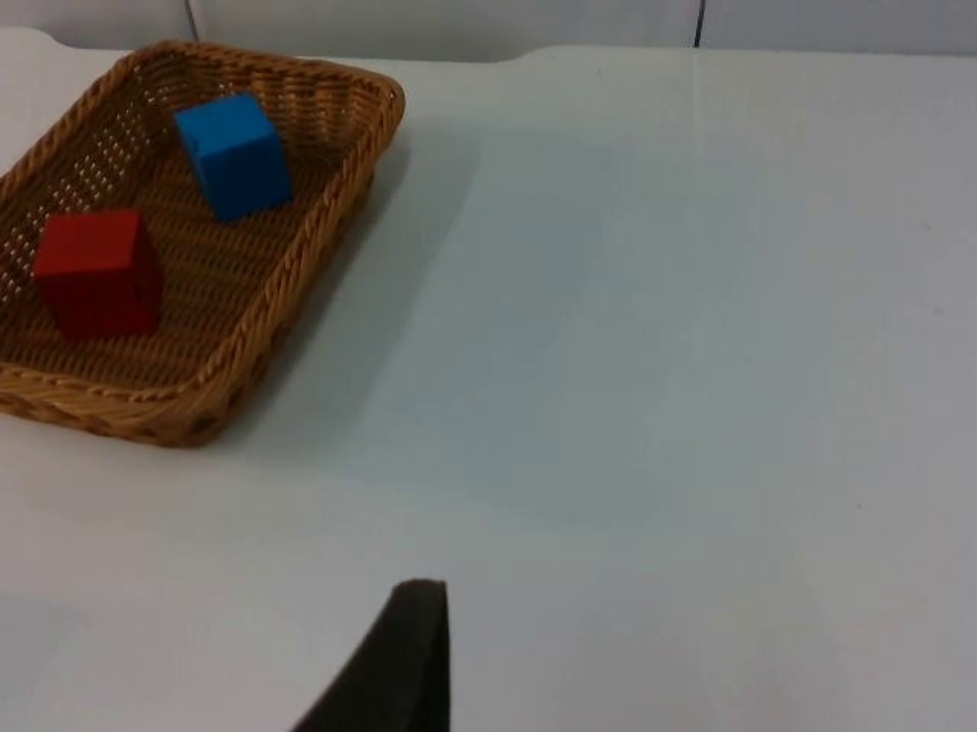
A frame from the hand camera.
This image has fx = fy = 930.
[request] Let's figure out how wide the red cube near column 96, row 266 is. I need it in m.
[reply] approx. 0.07 metres
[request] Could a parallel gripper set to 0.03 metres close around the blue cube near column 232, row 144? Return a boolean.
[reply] false
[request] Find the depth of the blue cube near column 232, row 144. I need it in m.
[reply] approx. 0.55 metres
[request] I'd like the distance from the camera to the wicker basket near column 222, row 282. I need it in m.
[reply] approx. 0.55 metres
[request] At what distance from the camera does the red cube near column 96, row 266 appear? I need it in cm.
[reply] approx. 48 centimetres
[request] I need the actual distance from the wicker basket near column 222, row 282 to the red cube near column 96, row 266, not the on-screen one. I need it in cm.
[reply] approx. 8 centimetres
